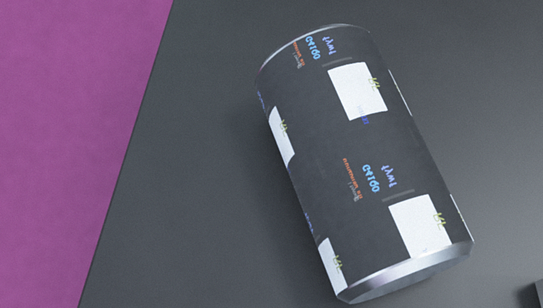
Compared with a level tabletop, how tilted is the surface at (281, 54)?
34 deg
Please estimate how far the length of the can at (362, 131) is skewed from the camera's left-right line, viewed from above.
70 deg
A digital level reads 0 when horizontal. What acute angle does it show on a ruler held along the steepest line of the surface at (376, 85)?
29 deg
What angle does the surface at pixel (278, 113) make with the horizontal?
62 deg
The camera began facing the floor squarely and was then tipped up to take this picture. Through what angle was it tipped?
21 deg
